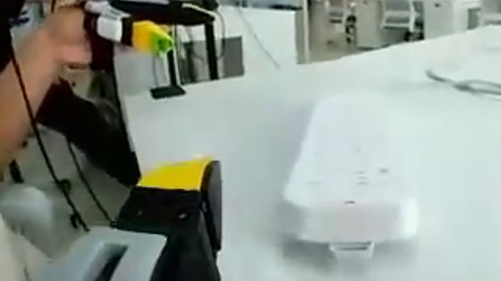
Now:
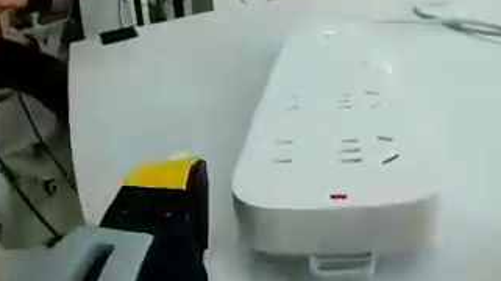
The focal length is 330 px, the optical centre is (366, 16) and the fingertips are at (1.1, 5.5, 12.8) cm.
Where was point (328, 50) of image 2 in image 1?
[354, 111]
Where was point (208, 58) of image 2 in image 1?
[251, 116]
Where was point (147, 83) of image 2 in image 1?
[201, 134]
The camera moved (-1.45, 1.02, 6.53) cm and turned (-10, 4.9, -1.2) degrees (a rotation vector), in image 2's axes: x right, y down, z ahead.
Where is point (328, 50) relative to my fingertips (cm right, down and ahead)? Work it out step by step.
In image 1: (354, 111)
Lens distortion: small
Corrected for the turn = (354, 111) rotated by (10, -4.9, 1.2) degrees = (325, 51)
Parallax in x = 325 - 328 = -3 px, too small to triangulate
Depth ≈ 22.1 cm
Right of the camera = (x - centre x) × depth / focal length = (328 - 366) × 22.1 / 330 = -2.5 cm
Down from the camera = (y - centre y) × depth / focal length = (50 - 16) × 22.1 / 330 = 2.3 cm
From the fingertips = (right, down, depth) - fingertips = (-2.5, 2.3, 22.1) - (1.1, 5.5, 12.8) = (-3.6, -3.2, 9.3) cm
Is that point where the fingertips would close? no
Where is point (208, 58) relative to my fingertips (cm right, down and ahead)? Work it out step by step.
In image 1: (251, 116)
Lens distortion: too large to triangulate
Depth ≈ 29.2 cm
Right of the camera ≈ -15.3 cm
Down from the camera ≈ 4.1 cm
From the fingertips = (right, down, depth) - fingertips = (-15.3, 4.1, 29.2) - (1.1, 5.5, 12.8) = (-16.4, -1.4, 16.4) cm
Is that point where the fingertips would close? no
